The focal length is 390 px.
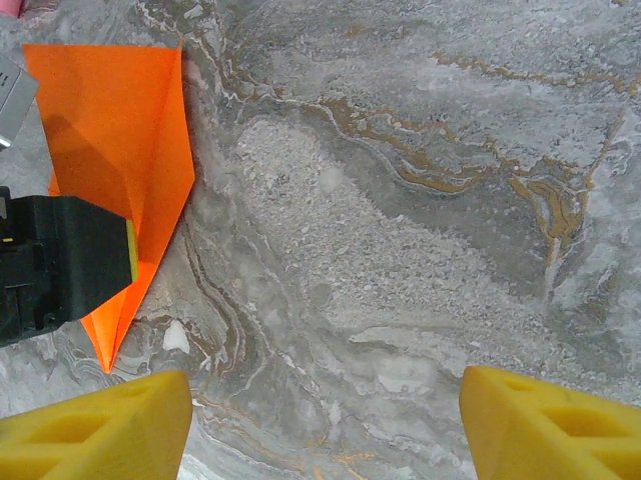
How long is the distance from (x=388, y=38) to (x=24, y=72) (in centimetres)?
17.6

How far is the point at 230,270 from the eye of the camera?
8.24 inches

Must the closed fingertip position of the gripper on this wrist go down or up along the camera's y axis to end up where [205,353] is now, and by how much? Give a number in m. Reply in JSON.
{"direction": "down", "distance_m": 0.026}

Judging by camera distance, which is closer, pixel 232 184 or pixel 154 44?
pixel 232 184

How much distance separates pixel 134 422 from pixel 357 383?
114mm

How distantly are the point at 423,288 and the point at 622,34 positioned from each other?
11.5 centimetres

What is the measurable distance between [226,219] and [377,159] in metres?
0.090

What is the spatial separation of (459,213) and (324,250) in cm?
6.2

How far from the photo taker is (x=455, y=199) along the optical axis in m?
0.157

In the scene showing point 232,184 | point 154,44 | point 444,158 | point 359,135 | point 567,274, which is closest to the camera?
point 567,274

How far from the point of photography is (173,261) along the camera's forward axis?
23.1 centimetres

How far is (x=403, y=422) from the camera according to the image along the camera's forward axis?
15.7 centimetres

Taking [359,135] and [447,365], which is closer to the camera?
[447,365]

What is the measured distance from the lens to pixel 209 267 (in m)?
0.217

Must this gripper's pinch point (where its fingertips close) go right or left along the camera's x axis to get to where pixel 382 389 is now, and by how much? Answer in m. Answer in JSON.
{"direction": "right", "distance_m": 0.024}

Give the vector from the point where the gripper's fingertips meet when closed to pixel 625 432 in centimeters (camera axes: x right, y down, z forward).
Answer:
(4.8, -0.4, -3.0)

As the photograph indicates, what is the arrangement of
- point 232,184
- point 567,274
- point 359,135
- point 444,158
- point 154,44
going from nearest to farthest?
1. point 567,274
2. point 444,158
3. point 359,135
4. point 232,184
5. point 154,44

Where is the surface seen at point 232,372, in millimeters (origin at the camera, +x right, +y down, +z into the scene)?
(-46, 68, 200)

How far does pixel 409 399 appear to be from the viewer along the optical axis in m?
0.157

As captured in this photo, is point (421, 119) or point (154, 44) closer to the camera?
point (421, 119)

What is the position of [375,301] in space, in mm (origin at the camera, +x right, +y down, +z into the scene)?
(23, 26, 169)

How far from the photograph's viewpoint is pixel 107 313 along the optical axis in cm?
23.7

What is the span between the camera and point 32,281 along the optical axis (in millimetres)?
161

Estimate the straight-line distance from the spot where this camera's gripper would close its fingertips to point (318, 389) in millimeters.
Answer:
89

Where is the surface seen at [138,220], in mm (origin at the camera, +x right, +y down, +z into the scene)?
(-114, -12, 242)

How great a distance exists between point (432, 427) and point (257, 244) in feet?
0.380

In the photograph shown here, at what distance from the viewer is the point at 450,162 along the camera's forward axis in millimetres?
160
